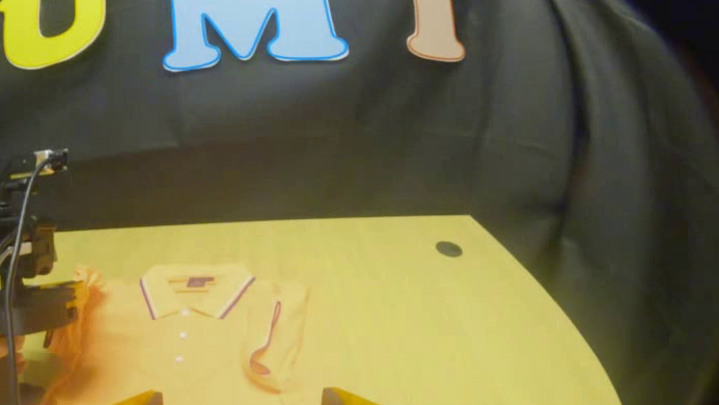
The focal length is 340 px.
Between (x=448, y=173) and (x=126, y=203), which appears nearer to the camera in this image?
(x=126, y=203)

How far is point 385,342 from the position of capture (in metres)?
0.382

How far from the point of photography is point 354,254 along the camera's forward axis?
0.570 metres

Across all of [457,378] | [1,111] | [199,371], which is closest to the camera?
[199,371]

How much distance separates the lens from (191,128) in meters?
0.557

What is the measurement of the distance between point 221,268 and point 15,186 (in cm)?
34.1

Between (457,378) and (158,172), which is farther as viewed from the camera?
(158,172)

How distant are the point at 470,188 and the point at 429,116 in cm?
21.7

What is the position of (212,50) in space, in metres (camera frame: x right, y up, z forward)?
(-0.239, 0.336, 0.519)

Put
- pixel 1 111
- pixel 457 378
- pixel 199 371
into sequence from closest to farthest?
pixel 199 371 → pixel 457 378 → pixel 1 111

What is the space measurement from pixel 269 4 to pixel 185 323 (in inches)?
25.13

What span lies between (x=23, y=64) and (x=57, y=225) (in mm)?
454

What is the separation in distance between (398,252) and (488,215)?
35.6 centimetres

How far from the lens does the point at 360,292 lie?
47.2cm

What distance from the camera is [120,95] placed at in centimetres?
48.9

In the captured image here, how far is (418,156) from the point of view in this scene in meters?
0.709

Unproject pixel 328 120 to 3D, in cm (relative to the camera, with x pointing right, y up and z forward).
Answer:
(-5.1, 17.9, 62.9)

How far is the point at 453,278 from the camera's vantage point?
0.534 meters

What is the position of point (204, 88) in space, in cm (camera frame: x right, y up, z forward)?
(-26.4, 25.3, 54.0)

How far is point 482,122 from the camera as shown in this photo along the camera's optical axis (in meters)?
0.717

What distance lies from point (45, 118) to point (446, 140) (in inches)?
33.92

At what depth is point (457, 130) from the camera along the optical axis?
2.326ft

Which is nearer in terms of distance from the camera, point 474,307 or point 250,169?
point 474,307
